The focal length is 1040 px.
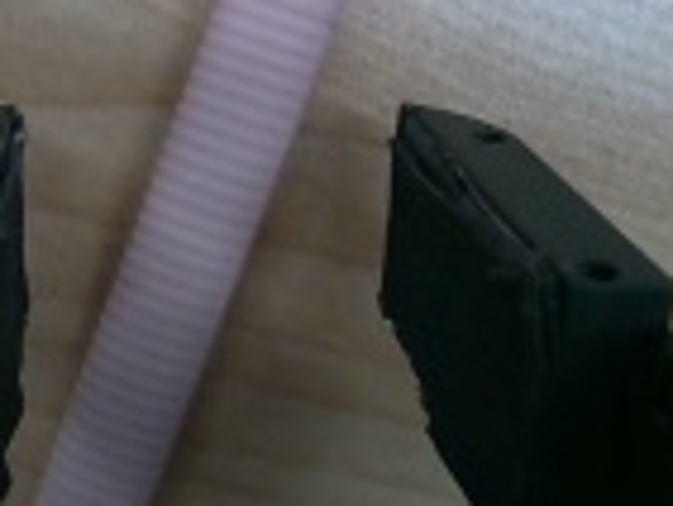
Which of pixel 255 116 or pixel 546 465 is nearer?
pixel 546 465

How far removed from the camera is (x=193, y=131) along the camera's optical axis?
0.116 meters

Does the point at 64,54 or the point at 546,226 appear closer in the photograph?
the point at 546,226

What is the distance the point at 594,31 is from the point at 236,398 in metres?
0.058

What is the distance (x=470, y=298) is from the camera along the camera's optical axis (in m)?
0.085

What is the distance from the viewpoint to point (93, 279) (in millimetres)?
120

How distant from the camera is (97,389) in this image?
0.119 meters

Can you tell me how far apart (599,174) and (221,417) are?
0.051 metres

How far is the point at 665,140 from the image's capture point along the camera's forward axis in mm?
125

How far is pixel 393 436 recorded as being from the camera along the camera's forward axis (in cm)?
12.9

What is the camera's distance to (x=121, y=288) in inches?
4.67

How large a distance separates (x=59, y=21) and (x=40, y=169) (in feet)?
0.057

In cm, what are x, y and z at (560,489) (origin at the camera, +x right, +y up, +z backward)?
(1.5, -1.6, -8.0)

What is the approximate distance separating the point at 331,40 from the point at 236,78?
0.012 meters

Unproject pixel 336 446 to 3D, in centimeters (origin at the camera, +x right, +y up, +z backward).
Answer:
(-0.1, -2.3, -12.8)

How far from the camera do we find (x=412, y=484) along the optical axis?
0.429ft

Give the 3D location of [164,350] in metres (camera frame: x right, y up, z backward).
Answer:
(-0.020, -0.011, -0.119)

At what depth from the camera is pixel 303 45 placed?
0.378ft

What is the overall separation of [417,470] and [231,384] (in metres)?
0.024

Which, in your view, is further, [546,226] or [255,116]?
[255,116]
